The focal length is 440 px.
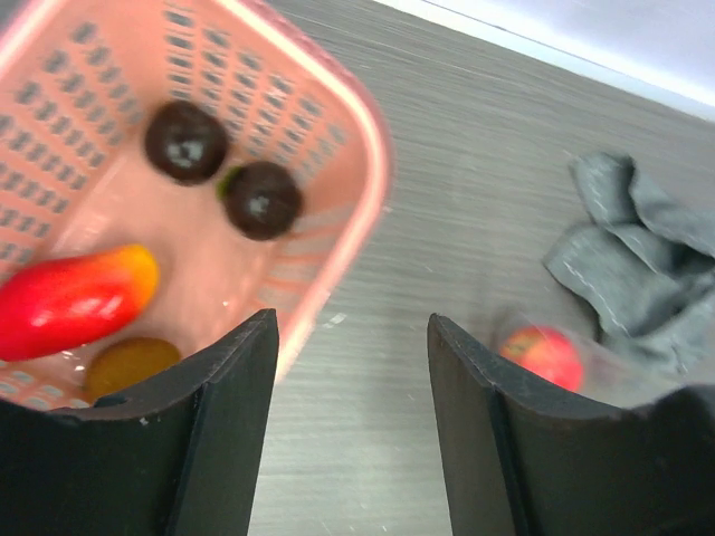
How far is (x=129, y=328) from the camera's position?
363 millimetres

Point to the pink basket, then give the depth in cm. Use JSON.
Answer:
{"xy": [358, 145], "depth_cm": 26.3}

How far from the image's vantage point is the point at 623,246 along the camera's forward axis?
520mm

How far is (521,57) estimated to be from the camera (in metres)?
0.50

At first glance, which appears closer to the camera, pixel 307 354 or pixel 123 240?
pixel 123 240

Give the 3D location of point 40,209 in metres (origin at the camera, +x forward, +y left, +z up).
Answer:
(0.302, 0.221, 0.042)

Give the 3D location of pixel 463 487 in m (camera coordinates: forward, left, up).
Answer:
(0.100, -0.024, -0.050)

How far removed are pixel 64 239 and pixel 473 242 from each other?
1.257 feet

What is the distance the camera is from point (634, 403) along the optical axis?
54.3cm

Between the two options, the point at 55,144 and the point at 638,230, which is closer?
the point at 55,144

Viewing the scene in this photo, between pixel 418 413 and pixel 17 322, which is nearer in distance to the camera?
pixel 17 322

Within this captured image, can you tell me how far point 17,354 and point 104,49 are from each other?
204mm

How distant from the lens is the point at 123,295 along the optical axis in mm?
310

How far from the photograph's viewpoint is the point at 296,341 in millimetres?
248

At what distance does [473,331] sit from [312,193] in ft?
0.78

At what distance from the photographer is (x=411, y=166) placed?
455mm

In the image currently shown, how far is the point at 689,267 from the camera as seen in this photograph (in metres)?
0.50

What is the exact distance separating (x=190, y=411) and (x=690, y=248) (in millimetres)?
612
